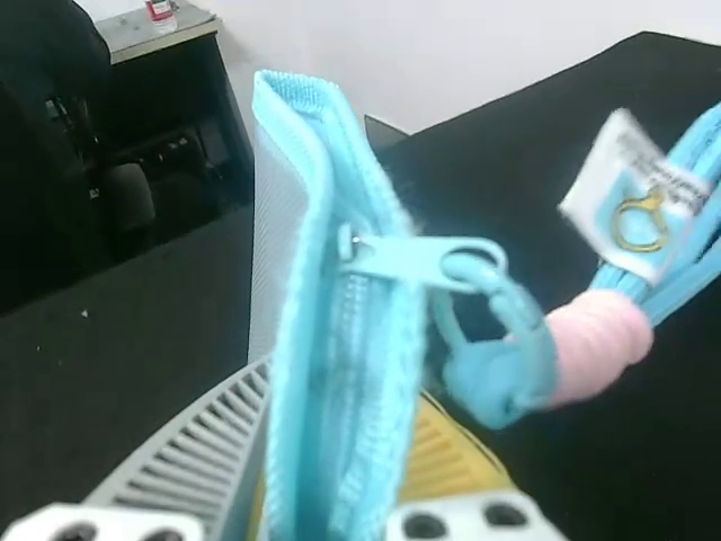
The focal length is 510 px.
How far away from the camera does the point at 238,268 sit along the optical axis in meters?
0.36

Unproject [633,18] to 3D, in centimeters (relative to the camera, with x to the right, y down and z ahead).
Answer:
(31.9, -27.4, 57.3)

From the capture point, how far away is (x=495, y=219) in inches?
13.97

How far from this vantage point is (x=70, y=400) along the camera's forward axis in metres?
0.31

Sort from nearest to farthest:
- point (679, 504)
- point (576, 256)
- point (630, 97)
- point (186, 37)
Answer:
point (679, 504) < point (576, 256) < point (630, 97) < point (186, 37)

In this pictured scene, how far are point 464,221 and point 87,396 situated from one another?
10.47 inches

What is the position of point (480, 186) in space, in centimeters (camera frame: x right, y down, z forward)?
(9.9, -5.8, 38.4)

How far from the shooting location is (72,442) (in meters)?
0.29

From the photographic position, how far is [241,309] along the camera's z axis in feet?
1.10

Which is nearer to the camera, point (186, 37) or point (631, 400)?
point (631, 400)

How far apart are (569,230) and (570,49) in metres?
0.47

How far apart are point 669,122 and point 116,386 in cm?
43.6

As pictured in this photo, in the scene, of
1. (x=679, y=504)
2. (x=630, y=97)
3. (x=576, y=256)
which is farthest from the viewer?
(x=630, y=97)

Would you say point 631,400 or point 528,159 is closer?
point 631,400

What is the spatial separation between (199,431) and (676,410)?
229 mm

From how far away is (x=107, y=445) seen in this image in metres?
0.28

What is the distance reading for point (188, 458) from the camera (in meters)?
0.09

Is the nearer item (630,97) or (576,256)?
(576,256)

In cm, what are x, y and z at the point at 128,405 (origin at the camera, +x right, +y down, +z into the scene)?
(-12.7, 8.2, 29.8)

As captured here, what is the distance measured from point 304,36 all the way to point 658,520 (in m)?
1.67

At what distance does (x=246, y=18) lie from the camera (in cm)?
151.7

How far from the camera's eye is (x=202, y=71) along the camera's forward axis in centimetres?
145.2

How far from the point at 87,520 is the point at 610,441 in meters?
0.23
